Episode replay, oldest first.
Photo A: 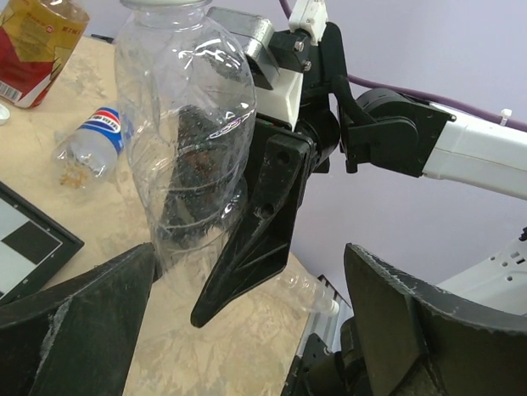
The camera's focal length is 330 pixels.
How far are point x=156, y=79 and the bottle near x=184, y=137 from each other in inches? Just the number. 0.9
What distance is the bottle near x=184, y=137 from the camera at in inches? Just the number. 5.2
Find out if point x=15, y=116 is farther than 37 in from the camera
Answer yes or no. no
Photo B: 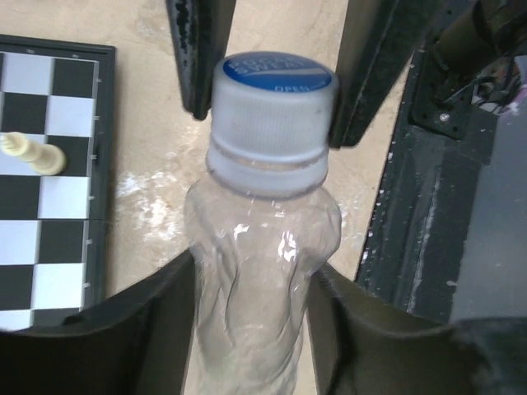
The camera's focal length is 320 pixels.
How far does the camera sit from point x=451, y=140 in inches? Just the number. 14.4
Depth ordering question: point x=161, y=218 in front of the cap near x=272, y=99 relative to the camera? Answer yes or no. no
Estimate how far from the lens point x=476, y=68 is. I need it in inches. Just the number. 13.5
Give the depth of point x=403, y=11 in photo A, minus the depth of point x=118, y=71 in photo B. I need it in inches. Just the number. 10.7
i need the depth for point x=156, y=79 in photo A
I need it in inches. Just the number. 4.8
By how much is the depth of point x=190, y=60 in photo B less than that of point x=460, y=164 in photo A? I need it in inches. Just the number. 8.4
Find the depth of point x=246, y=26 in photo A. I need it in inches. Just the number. 6.8
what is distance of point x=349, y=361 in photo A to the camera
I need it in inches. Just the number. 16.0
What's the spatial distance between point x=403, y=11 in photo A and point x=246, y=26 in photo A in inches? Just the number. 21.2
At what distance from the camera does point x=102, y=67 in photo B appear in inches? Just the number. 11.3
